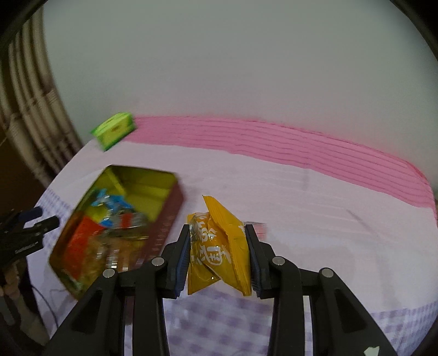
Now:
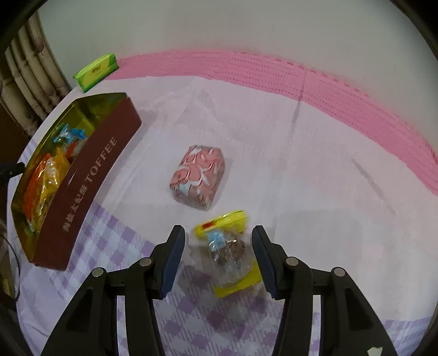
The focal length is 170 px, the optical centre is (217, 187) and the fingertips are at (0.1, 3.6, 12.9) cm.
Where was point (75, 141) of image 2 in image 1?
[124, 211]
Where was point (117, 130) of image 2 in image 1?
[172, 208]
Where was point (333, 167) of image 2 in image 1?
[333, 218]
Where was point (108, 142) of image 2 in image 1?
[166, 219]
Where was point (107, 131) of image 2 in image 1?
[166, 210]
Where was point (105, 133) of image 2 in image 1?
[165, 213]
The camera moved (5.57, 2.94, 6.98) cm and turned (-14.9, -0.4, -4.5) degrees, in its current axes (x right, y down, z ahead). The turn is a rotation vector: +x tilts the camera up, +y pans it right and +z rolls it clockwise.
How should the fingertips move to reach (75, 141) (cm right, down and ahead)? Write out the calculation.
Match in image 1: (124, 211)
Lens distortion: too large to triangulate
Depth by eye ≈ 15.7 cm
Right of the camera ≈ -18.6 cm
Down from the camera ≈ -5.9 cm
Offset = (right, down, depth) - fingertips = (-18.6, -5.9, 15.7) - (0.1, 3.6, 12.9) = (-18.7, -9.5, 2.8) cm
Between the fingers? no
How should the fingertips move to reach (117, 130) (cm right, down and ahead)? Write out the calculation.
Match in image 1: (172, 208)
Lens distortion: too large to triangulate
Depth by eye ≈ 16.6 cm
Right of the camera ≈ -11.8 cm
Down from the camera ≈ -6.7 cm
Offset = (right, down, depth) - fingertips = (-11.8, -6.7, 16.6) - (0.1, 3.6, 12.9) = (-11.9, -10.3, 3.7) cm
Between the fingers? no
